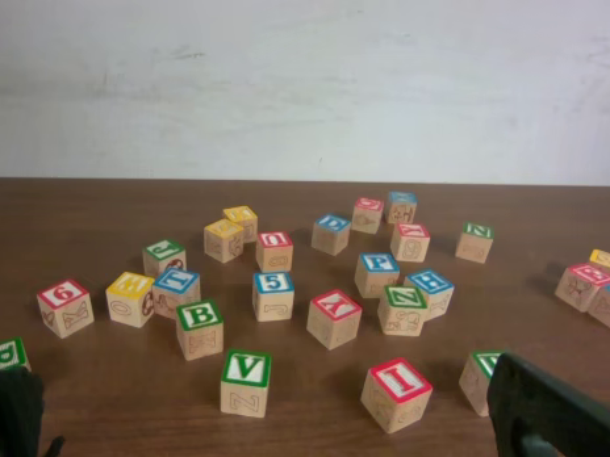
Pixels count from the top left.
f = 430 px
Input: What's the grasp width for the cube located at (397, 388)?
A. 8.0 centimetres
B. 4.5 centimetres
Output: B.
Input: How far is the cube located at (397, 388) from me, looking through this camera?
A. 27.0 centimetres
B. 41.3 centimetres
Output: A.
